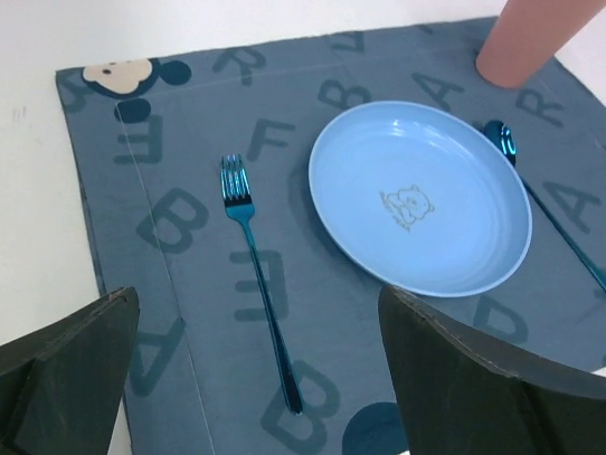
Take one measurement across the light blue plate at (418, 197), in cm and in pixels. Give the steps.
Actual size ≈ 19.7 cm
Opposite edges: (319, 138), (521, 260)
Size in the image = sqrt((521 - 319)^2 + (260 - 138)^2) = 236 px
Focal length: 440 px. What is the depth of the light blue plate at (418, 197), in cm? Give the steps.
Depth = focal length * actual size / size in the image = 440 * 19.7 / 236 = 36.7 cm
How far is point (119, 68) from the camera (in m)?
0.432
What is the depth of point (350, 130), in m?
0.413
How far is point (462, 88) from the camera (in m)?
0.485
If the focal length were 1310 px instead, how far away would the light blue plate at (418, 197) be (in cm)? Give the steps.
Depth = focal length * actual size / size in the image = 1310 * 19.7 / 236 = 109.4 cm
